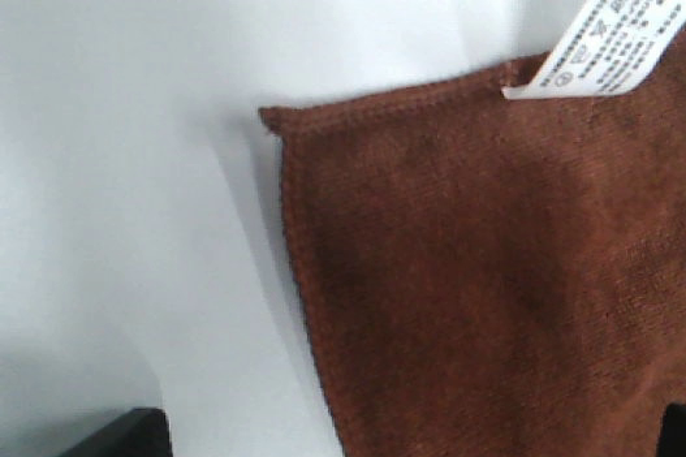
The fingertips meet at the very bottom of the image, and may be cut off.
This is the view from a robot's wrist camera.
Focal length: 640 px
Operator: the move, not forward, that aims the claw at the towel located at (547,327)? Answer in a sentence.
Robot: Aligning the claw with the towel located at (547,327) in the gripper's frame takes 3.3 cm to the right and 0.8 cm up.
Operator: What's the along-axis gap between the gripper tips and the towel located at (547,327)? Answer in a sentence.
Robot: Projected onto the approach axis, the distance from the fingertips to the towel located at (547,327) comes to 3.8 cm.
